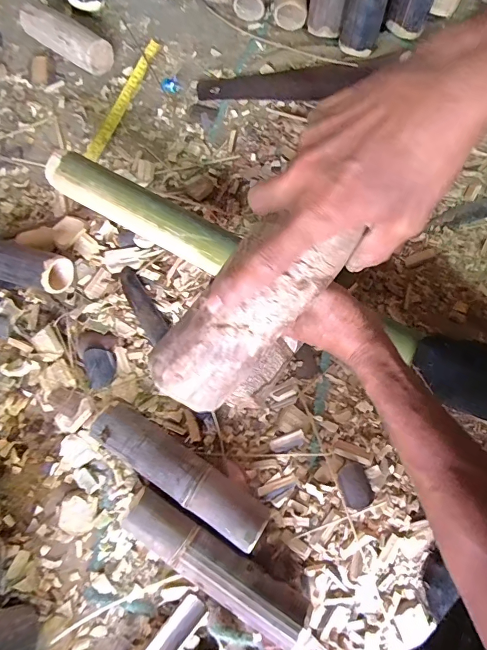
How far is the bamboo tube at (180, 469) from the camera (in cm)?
54.0
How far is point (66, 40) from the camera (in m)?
0.665
